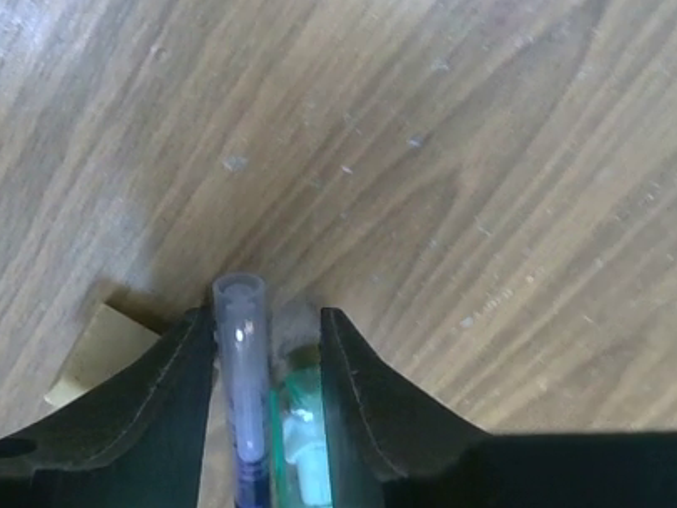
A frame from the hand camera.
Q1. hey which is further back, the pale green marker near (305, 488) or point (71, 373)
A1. pale green marker near (305, 488)

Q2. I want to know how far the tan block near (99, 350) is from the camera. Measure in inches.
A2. 5.7

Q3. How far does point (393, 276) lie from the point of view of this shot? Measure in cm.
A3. 15.3

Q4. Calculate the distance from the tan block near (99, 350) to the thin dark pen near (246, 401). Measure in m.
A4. 0.036

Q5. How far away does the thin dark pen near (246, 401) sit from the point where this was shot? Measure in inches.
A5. 6.1

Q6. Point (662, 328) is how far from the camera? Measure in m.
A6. 0.167

